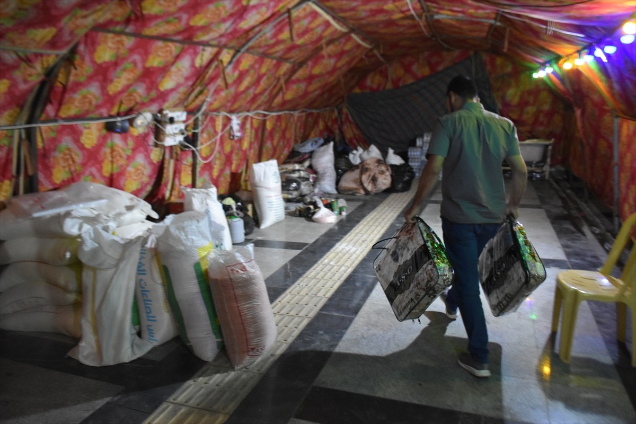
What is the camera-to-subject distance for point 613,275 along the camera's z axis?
3.38 meters

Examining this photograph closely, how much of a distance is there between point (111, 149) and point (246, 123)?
232cm

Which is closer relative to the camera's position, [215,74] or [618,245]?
[618,245]

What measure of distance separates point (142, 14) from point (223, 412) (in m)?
2.48

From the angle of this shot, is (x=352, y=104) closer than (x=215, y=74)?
No

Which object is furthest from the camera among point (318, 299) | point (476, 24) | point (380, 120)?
point (380, 120)

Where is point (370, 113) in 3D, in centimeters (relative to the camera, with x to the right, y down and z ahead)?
(107, -200, 899)

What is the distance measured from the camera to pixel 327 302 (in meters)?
3.00

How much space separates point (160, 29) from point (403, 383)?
286cm

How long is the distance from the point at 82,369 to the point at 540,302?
276 centimetres

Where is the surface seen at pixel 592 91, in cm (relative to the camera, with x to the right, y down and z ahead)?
(296, -130, 478)

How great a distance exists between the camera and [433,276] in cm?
188

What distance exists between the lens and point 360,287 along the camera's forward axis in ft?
10.7

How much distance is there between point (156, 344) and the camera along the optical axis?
2.44 metres

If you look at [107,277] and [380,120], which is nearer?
[107,277]

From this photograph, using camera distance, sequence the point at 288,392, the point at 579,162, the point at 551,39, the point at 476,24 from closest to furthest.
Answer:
the point at 288,392 → the point at 551,39 → the point at 476,24 → the point at 579,162

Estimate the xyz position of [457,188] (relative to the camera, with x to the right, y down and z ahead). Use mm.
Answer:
(665, -112, 2109)

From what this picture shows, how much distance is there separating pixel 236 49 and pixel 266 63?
82 cm

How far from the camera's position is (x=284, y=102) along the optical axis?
664 cm

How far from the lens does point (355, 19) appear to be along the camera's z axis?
496 centimetres

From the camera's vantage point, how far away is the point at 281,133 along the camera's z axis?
7102 mm

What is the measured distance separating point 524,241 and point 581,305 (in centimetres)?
118

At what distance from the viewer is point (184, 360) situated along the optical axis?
91.7 inches
